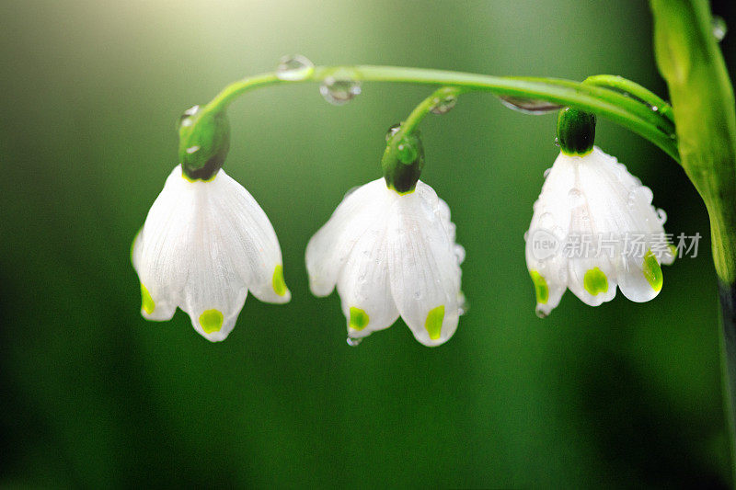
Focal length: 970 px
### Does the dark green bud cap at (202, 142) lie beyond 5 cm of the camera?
Yes.

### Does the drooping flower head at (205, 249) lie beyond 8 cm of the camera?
Yes.

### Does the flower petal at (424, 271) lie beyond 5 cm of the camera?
Yes.

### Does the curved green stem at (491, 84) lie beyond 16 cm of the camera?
No.

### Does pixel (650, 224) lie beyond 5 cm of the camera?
Yes.

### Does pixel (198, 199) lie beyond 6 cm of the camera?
Yes.

